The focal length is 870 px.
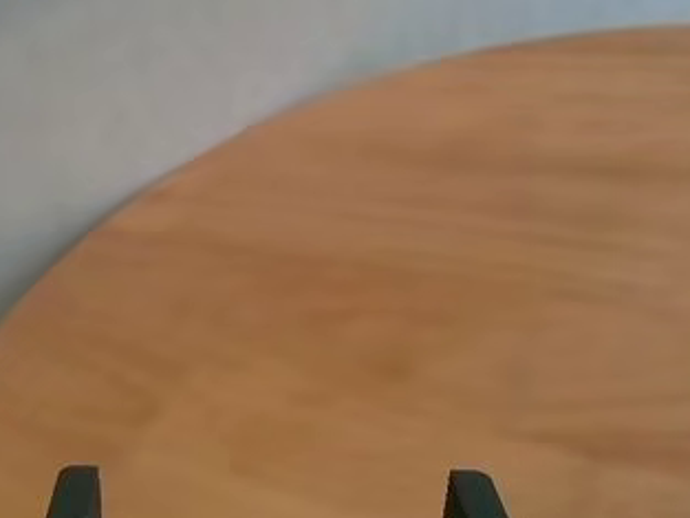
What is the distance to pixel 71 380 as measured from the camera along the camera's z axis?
37.6cm

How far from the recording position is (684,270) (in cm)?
37.1

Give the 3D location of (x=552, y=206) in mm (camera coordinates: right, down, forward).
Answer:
(93, -24, 415)

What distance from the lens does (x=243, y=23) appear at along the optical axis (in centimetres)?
48.4

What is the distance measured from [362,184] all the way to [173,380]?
15.0cm

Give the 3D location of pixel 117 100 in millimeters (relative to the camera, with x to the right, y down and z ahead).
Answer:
(-122, -85, 454)

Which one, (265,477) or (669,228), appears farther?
(669,228)

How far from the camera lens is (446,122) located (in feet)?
1.585

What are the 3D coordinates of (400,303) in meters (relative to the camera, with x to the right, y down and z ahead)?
(0.023, 0.019, 0.381)

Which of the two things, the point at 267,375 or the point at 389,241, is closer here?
the point at 267,375

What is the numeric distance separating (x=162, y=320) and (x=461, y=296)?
136mm

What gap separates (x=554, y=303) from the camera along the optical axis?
0.367m

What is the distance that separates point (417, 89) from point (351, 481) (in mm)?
272

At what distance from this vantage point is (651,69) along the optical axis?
48.7 cm

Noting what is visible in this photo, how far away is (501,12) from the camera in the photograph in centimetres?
61.1

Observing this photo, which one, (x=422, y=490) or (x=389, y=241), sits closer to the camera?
(x=422, y=490)

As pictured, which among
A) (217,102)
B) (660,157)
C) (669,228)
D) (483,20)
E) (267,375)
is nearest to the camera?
(267,375)

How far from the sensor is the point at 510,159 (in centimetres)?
44.8

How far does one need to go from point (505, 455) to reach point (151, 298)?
185 mm

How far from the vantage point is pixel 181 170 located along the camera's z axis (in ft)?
1.617

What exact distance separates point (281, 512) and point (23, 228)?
23.4 centimetres

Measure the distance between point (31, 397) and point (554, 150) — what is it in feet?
0.912

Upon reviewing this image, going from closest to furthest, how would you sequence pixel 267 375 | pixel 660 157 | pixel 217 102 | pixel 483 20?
1. pixel 267 375
2. pixel 660 157
3. pixel 217 102
4. pixel 483 20
